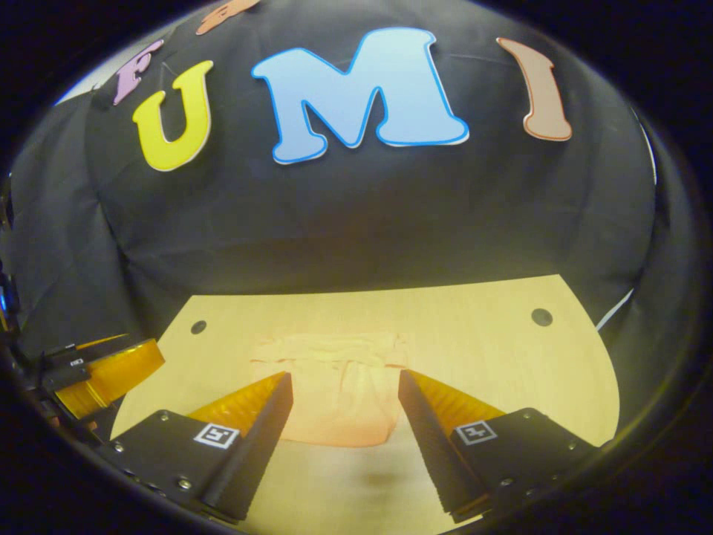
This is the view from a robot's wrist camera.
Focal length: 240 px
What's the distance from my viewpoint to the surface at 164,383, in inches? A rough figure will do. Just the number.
16
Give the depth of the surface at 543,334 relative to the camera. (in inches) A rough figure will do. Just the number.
16
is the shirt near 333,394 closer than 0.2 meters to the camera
no
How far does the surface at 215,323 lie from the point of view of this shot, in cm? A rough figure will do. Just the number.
62
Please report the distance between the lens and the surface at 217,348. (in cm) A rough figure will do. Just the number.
54
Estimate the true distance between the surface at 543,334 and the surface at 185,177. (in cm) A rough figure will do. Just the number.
94
